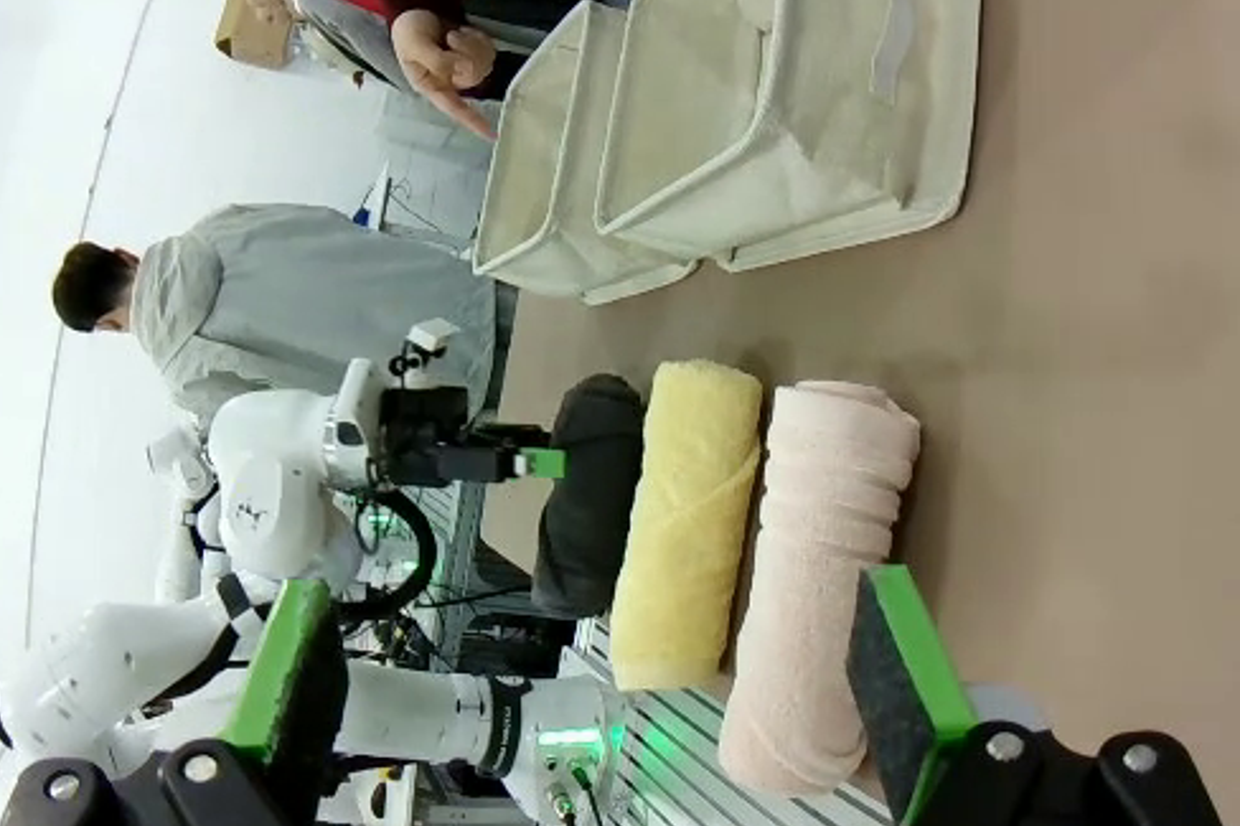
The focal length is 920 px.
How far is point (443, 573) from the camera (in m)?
2.172
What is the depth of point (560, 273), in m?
0.854
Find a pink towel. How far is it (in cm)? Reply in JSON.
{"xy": [842, 448], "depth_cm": 44.8}
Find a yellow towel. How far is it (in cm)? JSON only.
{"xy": [689, 524], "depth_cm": 58.7}
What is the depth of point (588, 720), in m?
1.064
